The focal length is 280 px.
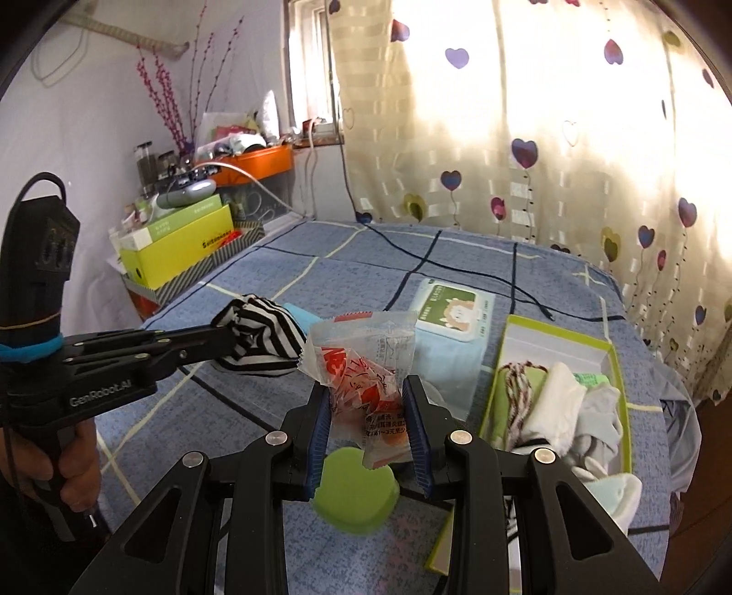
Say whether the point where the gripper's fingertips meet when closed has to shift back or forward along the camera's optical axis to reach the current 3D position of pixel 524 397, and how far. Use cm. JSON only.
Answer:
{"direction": "forward", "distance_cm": 7.2}

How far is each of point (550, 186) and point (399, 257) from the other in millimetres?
351

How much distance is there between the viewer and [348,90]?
0.455 m

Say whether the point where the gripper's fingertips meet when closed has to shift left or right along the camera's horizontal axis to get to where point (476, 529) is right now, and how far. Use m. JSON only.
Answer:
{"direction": "right", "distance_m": 0.023}

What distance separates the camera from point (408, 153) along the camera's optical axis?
52.3 centimetres

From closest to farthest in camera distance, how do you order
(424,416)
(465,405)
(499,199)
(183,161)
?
(424,416) < (465,405) < (499,199) < (183,161)

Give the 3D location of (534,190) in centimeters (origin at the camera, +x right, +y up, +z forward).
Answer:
(35.8, 25.6, 47.7)

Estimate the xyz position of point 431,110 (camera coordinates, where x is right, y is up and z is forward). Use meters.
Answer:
(0.134, 0.402, 0.450)

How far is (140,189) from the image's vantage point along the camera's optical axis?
0.749 meters

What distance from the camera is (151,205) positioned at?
53.0 cm

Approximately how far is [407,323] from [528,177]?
552 mm

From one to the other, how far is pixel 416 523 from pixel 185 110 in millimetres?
1196

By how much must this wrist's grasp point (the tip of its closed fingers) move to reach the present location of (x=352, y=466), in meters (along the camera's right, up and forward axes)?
(-0.009, -0.059, 0.027)

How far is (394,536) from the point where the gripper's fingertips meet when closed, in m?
0.134

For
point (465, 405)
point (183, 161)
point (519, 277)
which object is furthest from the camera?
point (183, 161)

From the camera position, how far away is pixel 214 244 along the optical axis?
0.597m

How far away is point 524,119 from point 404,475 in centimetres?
62.7

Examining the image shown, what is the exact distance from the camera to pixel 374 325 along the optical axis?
12.5 cm

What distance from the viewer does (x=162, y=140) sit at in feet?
2.497

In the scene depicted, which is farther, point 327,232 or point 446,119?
point 327,232

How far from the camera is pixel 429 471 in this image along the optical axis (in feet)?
0.225

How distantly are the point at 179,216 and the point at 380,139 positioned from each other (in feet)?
1.509

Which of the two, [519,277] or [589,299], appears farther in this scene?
[519,277]

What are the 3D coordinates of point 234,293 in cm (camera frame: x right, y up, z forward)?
(-21.6, 2.9, 43.4)

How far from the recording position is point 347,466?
6.13 inches

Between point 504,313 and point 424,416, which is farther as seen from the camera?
point 504,313

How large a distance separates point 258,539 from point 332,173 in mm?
785
